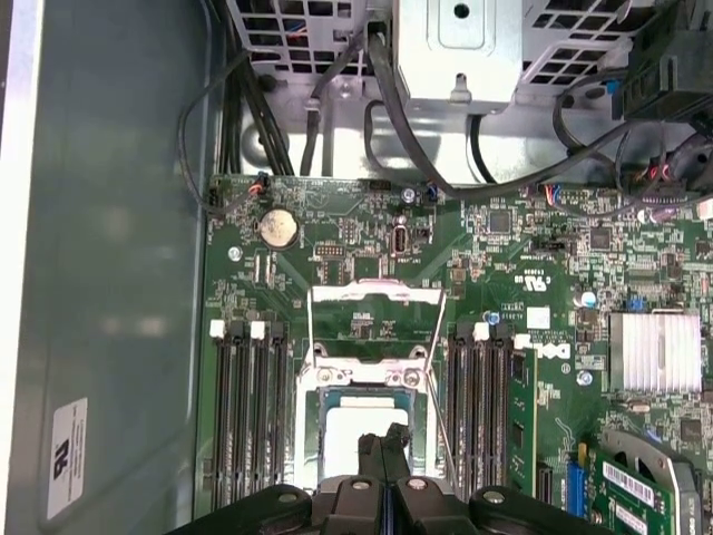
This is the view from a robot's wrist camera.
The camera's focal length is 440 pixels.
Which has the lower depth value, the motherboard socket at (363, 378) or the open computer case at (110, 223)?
open computer case
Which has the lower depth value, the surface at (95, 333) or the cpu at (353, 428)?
surface at (95, 333)
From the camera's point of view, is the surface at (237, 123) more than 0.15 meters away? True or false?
true
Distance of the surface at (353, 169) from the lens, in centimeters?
26.3
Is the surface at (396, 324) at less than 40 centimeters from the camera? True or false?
true
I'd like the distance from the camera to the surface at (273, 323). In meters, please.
0.224
